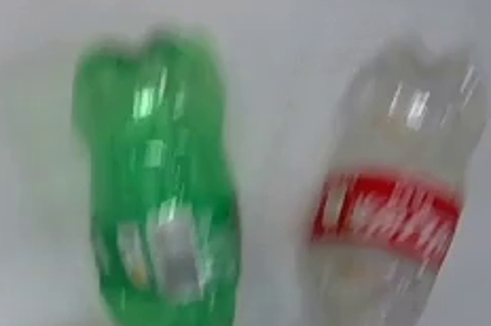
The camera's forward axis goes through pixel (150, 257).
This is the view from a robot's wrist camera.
(1) The camera defines the axes x right, y up, z backward. What's the position of the red label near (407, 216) relative to it in centimeters?
Solution: (10.4, 1.6, -33.6)
(2) Determine the vector, in centimeters, from the camera's origin to the green bottle, with components along x right, y up, z backward.
Solution: (-0.1, 6.0, -31.9)
